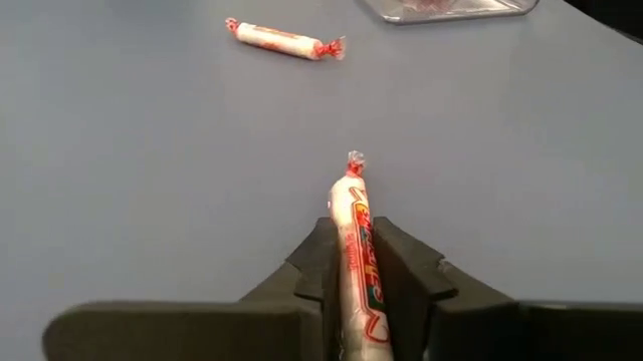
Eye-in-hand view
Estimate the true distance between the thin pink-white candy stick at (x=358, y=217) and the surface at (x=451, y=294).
4.6 cm
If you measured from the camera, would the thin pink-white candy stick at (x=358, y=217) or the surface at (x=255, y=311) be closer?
the surface at (x=255, y=311)
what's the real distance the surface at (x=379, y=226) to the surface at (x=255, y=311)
6.8 cm
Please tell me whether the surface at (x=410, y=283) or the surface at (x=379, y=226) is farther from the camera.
the surface at (x=379, y=226)
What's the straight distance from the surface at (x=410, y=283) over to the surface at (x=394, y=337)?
1.9 cm
